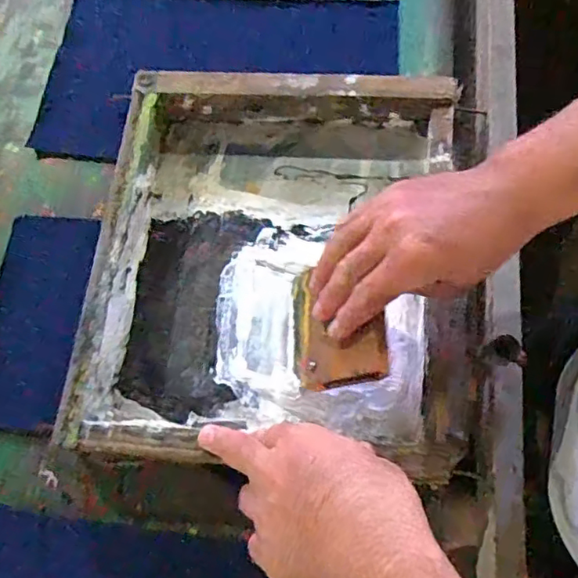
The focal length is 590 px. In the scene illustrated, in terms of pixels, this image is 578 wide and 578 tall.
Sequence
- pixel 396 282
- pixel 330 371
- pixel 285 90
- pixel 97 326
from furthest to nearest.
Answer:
1. pixel 285 90
2. pixel 97 326
3. pixel 330 371
4. pixel 396 282

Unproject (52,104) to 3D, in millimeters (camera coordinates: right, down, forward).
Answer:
(-243, -190, 602)

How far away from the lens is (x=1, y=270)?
0.563 metres

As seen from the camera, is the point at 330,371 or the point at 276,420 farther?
the point at 276,420

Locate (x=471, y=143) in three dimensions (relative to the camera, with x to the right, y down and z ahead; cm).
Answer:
(16.1, -12.8, 51.6)

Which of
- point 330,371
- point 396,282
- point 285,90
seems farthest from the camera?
point 285,90

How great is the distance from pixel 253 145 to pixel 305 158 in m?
0.052

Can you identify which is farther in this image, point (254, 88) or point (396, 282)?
point (254, 88)

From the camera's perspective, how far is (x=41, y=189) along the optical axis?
577mm

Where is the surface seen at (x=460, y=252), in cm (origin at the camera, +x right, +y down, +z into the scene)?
(11.3, -2.4, 38.3)

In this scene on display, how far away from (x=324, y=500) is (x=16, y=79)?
534 millimetres

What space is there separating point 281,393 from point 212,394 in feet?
0.197

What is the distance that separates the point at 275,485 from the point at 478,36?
49.7 cm

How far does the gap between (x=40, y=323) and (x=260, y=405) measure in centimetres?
22.2

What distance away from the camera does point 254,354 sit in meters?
0.506

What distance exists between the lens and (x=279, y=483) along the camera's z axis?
1.142 ft

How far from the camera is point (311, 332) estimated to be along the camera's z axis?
47.6 cm

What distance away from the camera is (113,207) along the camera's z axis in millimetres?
511

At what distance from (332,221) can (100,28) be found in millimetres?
341

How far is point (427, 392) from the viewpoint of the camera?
0.461m

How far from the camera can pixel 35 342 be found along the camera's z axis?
1.760 ft

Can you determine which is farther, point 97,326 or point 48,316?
point 48,316

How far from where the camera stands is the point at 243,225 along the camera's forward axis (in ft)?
1.780
